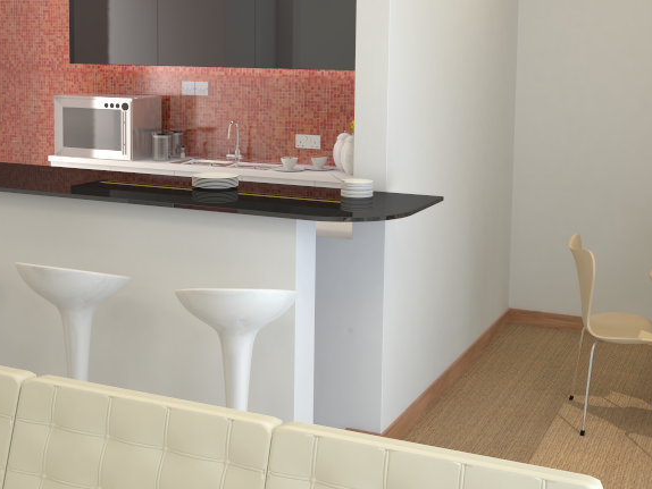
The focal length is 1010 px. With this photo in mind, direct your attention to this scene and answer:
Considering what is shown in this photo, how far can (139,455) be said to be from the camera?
2.67 m

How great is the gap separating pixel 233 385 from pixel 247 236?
25.0 inches

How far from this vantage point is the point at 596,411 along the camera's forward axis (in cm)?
535

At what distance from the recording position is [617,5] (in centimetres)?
630

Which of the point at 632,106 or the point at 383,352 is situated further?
the point at 632,106

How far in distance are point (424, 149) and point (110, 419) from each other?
2632mm

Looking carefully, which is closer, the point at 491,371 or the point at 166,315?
the point at 166,315

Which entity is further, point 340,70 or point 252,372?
point 340,70

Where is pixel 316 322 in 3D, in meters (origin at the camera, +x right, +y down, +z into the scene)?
(-0.05, 0.36, 4.74)

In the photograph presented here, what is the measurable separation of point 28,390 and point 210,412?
22.5 inches

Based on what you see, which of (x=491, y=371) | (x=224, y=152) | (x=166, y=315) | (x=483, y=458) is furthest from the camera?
(x=224, y=152)

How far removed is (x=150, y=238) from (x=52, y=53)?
4.38 m

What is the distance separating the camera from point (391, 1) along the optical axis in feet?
14.2

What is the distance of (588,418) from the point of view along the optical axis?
525 cm

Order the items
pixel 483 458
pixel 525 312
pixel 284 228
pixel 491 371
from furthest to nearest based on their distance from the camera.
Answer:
pixel 525 312, pixel 491 371, pixel 284 228, pixel 483 458

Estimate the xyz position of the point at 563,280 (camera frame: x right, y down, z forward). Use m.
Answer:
(1.57, 0.23, 6.76)

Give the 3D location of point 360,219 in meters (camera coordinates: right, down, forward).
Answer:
(0.13, -0.10, 3.83)

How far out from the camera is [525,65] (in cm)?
660

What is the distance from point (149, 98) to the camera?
24.7 feet

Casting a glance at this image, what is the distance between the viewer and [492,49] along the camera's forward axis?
6003 mm

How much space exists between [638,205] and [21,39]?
16.7ft

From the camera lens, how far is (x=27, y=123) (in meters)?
8.32

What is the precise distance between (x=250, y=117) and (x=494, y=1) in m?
2.25
